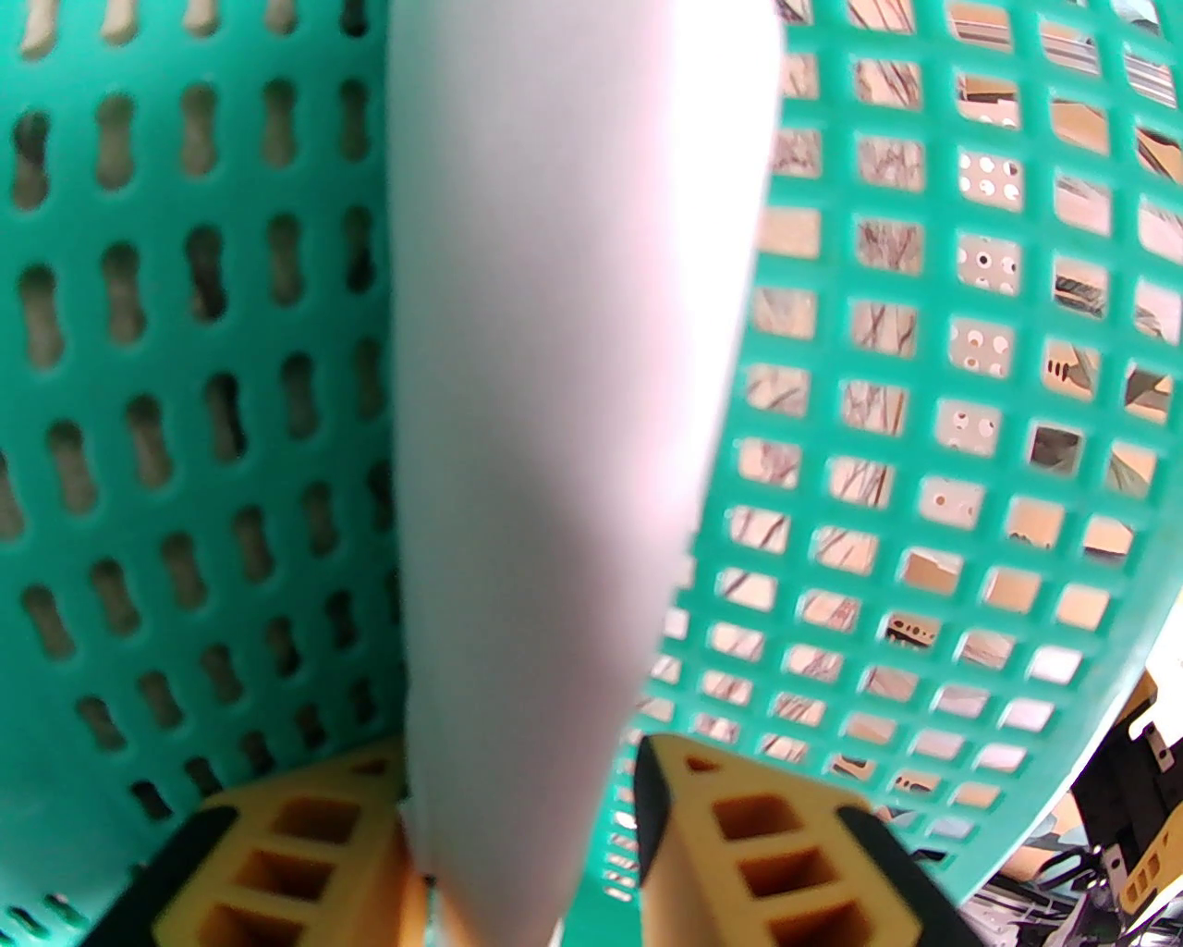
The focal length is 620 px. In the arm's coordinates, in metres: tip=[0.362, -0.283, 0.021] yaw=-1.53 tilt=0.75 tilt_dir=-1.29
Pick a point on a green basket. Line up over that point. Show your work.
Green basket: at (187, 274)
Spot straight below the gripper: (469, 713)
Offset right in the picture ≈ -0.036 m
Offset up in the picture ≈ 0.072 m
Picture right, in the arm's axes = (cos(yaw), sin(yaw)) = (cos(-1.53), sin(-1.53)) = (0.041, -0.999)
Picture up, in the arm's axes = (-sin(yaw), cos(yaw)) = (0.999, 0.041)
Move = offset right × picture right + offset up × picture up = -0.036 × (0.041, -0.999) + 0.072 × (0.999, 0.041) = (0.070, 0.039) m
New position = tip + move = (0.362, -0.283) + (0.070, 0.039) = (0.432, -0.244) m
Length of the move = √(0.070² + 0.039²) = 0.080 m
Lined up before moving (within 0.02 m)? 0.080 ≥ 0.02, so no
